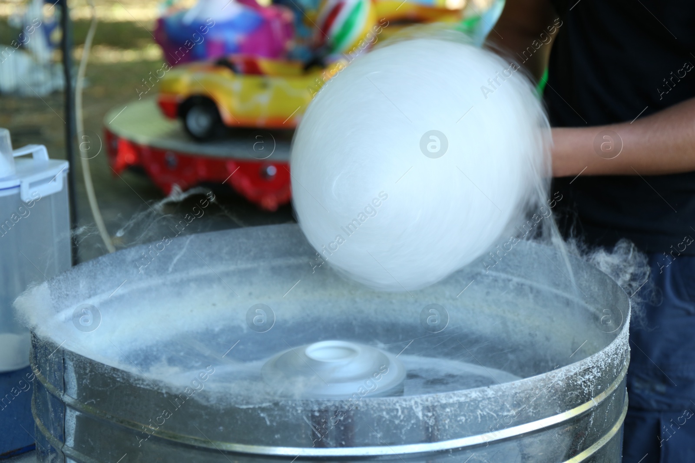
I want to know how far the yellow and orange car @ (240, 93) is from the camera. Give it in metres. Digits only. 4.89
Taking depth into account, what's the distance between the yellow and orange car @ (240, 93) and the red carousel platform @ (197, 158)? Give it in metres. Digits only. 0.37
